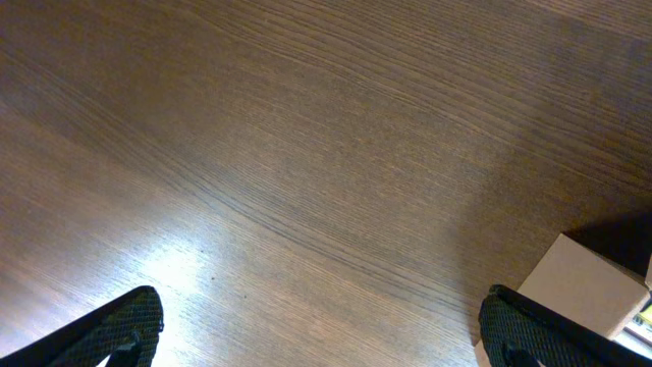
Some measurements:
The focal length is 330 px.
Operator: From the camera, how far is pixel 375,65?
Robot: 11.5 inches from the camera.
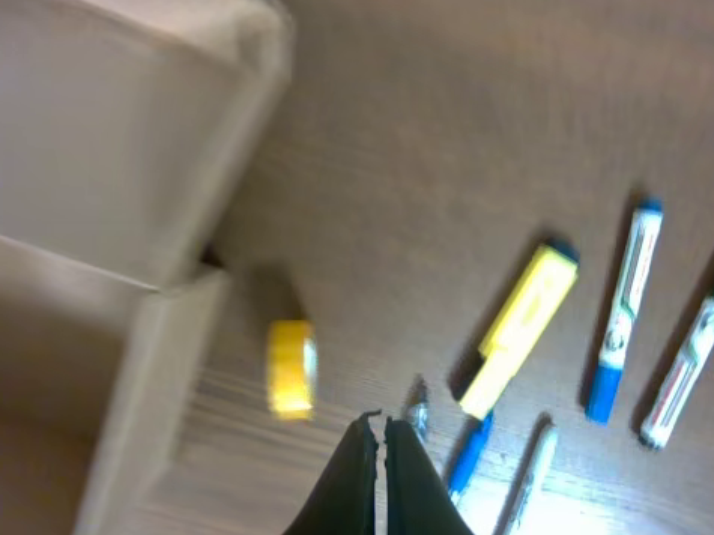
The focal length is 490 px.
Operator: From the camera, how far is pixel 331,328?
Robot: 12.1 inches from the camera.
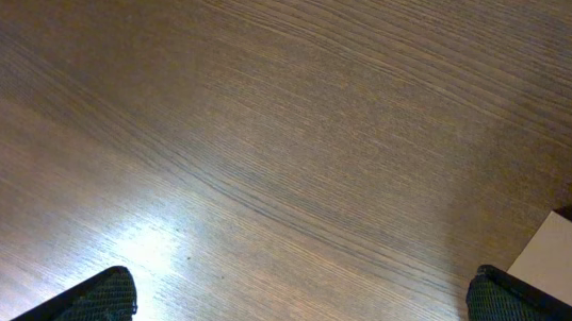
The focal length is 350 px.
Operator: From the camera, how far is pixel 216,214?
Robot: 13.9 inches from the camera.
